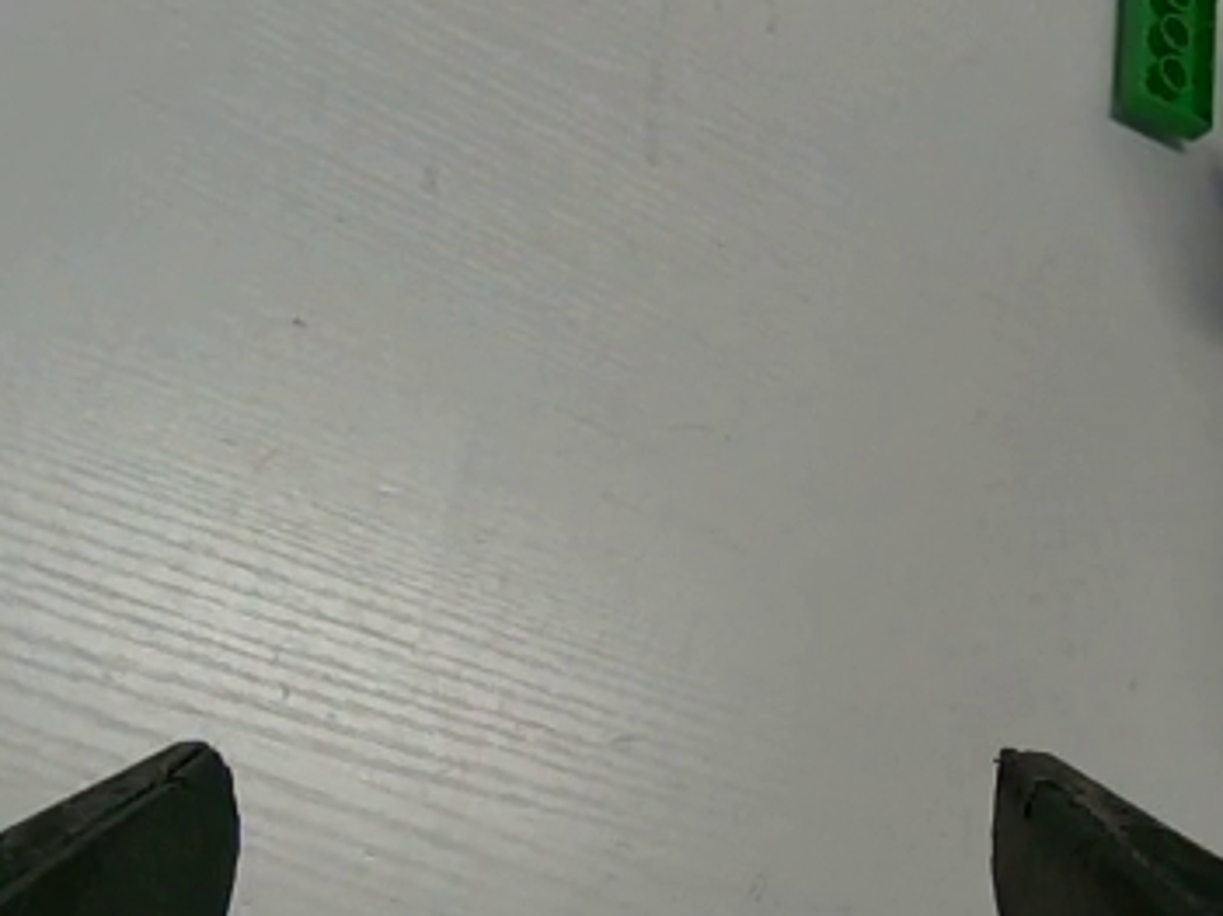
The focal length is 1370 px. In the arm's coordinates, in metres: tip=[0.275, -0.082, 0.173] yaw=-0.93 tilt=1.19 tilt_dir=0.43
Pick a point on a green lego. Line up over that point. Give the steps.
Green lego: pixel (1165, 5)
Spot straight below the gripper: (288, 873)
Offset right in the picture ≈ 0.258 m
Offset up in the picture ≈ 0.288 m
Picture right, in the arm's axes = (cos(yaw), sin(yaw)) = (cos(-0.93), sin(-0.93)) = (0.598, -0.802)
Picture up, in the arm's axes = (-sin(yaw), cos(yaw)) = (0.802, 0.598)
Move = offset right · picture right + offset up · picture up = 0.258 · (0.598, -0.802) + 0.288 · (0.802, 0.598) = (0.385, -0.035) m
Target = tip + move = (0.275, -0.082) + (0.385, -0.035) = (0.660, -0.117) m
Length of the move = √(0.385² + (-0.035)²) = 0.387 m
Lined up already (within 0.02 m)? 0.387 ≥ 0.02, so no
